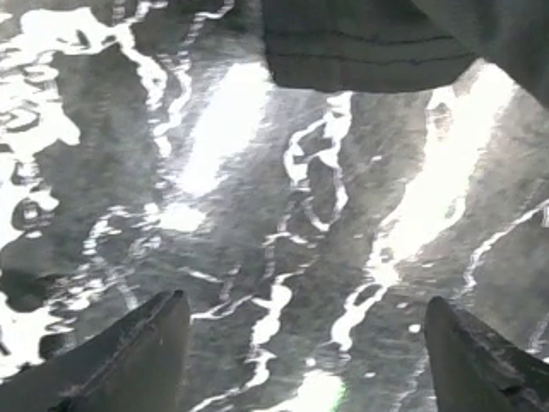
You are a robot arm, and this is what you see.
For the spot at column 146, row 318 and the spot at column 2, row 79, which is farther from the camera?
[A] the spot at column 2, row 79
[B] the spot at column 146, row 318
A

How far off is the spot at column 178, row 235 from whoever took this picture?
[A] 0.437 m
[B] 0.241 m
B

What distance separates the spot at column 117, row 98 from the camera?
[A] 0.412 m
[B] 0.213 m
B

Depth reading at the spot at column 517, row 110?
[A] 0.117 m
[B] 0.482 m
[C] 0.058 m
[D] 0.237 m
D

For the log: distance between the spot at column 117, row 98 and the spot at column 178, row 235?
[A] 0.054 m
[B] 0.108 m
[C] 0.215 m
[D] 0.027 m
A

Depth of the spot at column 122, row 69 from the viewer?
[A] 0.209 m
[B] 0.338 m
A

